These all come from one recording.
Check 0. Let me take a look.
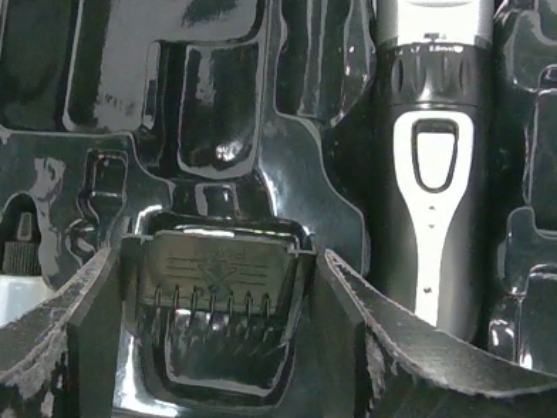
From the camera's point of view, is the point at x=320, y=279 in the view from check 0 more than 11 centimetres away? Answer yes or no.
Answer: yes
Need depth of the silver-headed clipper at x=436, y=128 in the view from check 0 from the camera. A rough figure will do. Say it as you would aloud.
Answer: eighteen centimetres
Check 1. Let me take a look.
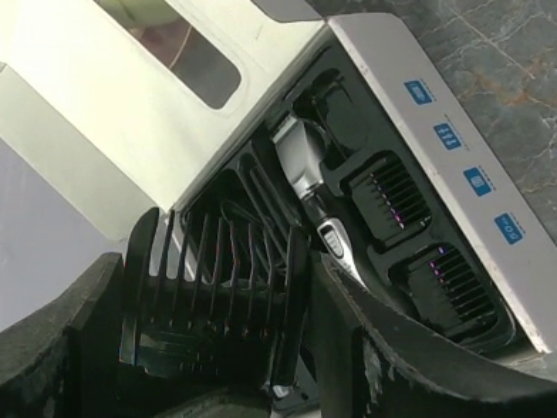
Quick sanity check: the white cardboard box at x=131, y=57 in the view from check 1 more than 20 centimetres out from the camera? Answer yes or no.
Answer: yes
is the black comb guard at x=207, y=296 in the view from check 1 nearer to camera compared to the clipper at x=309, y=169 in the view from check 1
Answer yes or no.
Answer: yes
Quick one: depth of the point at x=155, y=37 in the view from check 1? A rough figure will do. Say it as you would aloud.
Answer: thirty-nine centimetres
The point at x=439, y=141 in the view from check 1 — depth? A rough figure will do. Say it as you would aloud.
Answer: thirty-one centimetres
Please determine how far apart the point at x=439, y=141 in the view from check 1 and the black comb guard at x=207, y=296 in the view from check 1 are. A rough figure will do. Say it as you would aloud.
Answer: twenty centimetres
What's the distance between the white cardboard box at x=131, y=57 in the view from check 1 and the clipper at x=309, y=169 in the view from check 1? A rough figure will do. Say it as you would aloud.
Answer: sixteen centimetres
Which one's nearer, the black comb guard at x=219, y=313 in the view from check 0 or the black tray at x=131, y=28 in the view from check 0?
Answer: the black comb guard
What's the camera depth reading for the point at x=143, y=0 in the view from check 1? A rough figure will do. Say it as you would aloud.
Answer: thirty-seven centimetres
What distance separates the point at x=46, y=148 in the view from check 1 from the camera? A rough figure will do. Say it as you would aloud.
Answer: forty-eight centimetres
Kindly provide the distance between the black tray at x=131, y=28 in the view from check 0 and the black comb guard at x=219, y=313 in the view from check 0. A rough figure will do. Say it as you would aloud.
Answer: fourteen centimetres
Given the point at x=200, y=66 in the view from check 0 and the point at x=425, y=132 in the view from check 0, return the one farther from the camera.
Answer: the point at x=200, y=66 in the view from check 0
